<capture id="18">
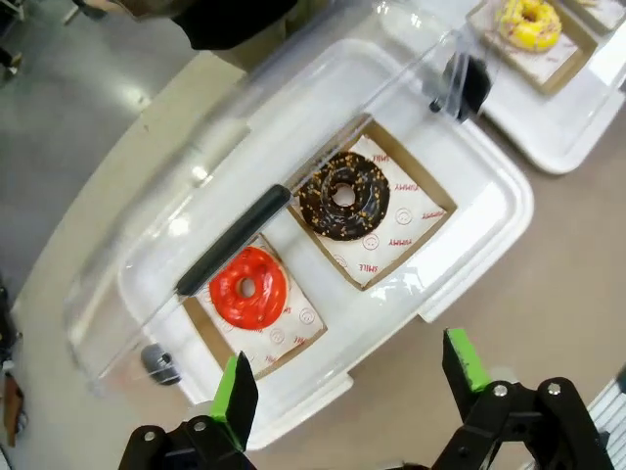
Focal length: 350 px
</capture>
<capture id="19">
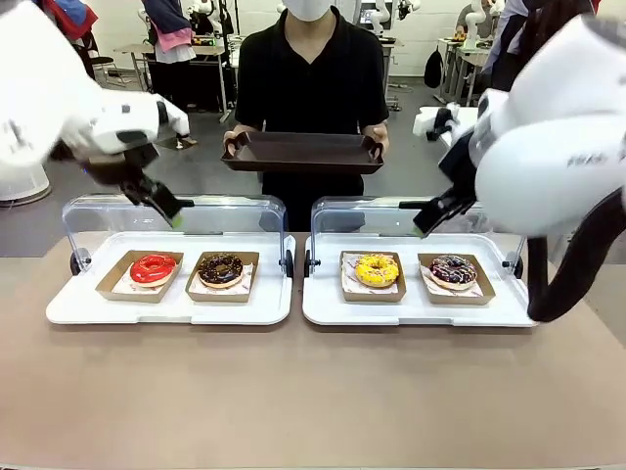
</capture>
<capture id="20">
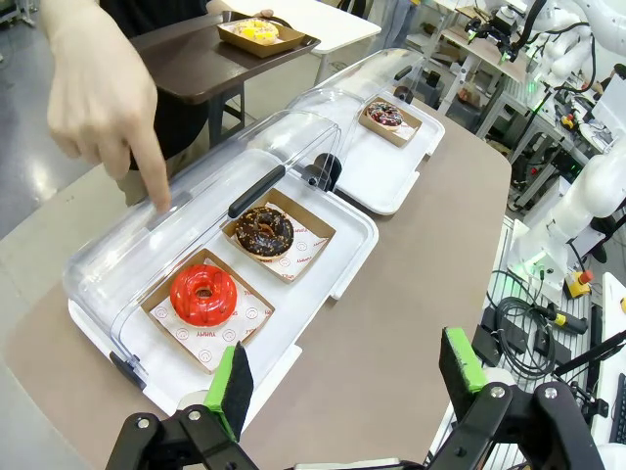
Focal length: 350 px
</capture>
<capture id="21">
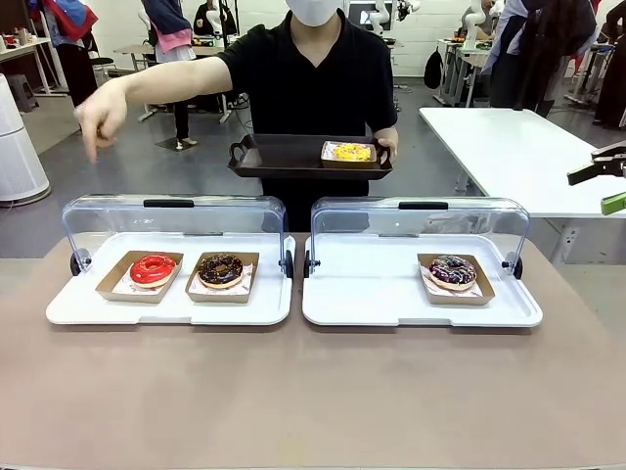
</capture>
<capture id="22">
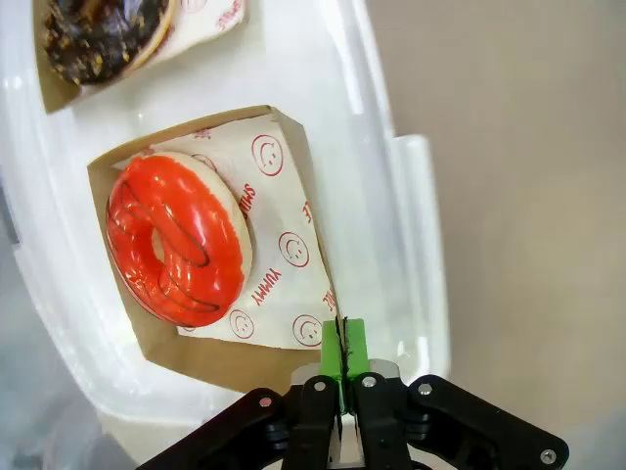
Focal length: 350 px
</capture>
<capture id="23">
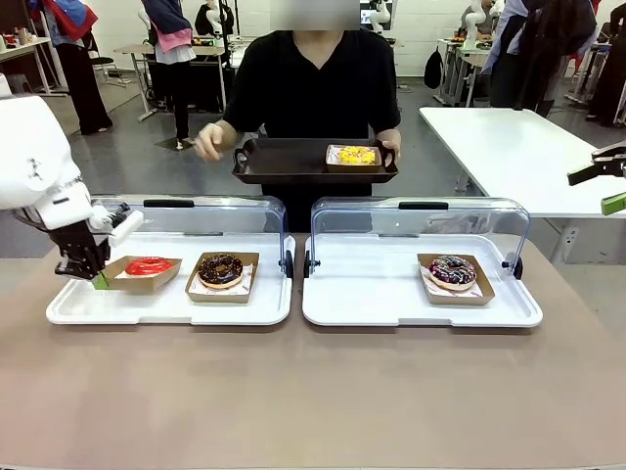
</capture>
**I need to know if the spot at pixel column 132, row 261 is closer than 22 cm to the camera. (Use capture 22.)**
Yep

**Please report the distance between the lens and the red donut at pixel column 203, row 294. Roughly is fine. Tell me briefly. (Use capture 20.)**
The depth is 49 cm.

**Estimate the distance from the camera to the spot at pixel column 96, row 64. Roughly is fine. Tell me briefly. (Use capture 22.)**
15 cm or so.

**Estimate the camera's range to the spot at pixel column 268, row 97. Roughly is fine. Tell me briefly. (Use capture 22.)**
Around 17 cm.

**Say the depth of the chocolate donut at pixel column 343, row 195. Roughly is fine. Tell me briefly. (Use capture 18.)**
Looks like 37 cm.

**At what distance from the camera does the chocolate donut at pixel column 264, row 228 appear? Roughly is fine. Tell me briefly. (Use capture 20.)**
Somewhere near 59 cm.

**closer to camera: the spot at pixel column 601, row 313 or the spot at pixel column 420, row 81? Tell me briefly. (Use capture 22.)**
Pretty sure it's the spot at pixel column 420, row 81.

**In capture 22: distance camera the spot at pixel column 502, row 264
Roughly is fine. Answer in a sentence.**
The spot at pixel column 502, row 264 sits about 22 cm away.

